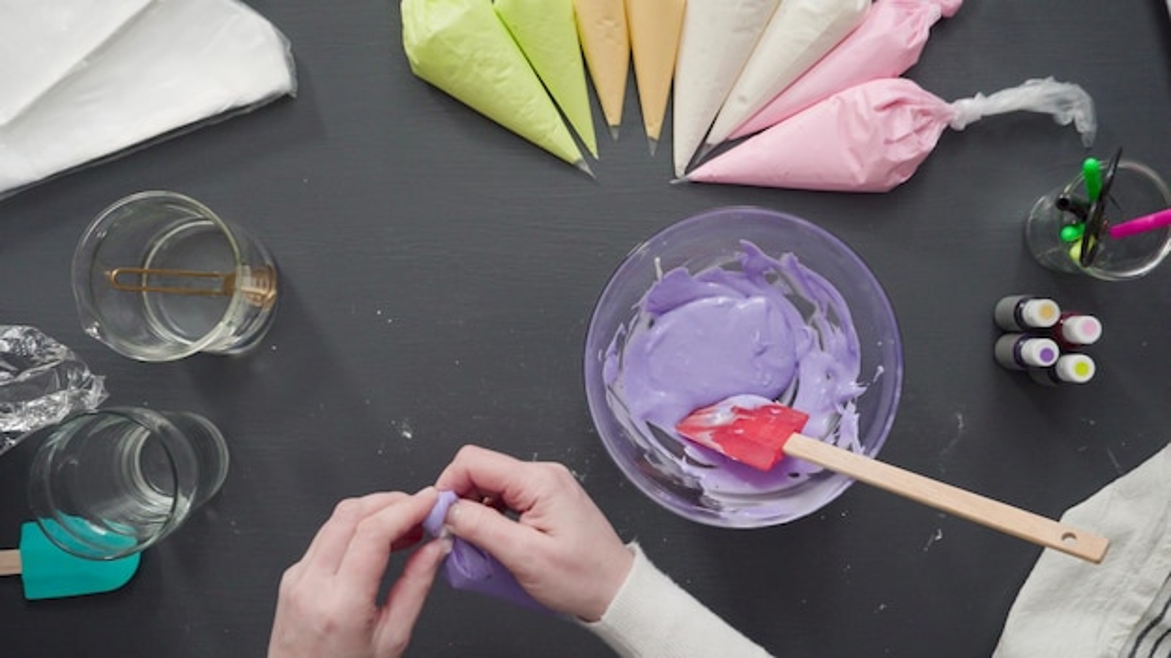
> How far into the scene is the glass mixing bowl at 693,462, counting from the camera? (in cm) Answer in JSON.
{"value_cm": 76.1}
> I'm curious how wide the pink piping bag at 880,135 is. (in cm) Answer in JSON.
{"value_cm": 7.3}
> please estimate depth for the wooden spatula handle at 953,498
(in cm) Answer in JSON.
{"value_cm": 64.2}
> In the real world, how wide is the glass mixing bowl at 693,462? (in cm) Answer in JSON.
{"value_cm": 20.9}
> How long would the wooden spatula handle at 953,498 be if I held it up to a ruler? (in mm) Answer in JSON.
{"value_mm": 188}
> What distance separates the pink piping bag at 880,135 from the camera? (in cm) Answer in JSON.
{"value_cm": 76.5}
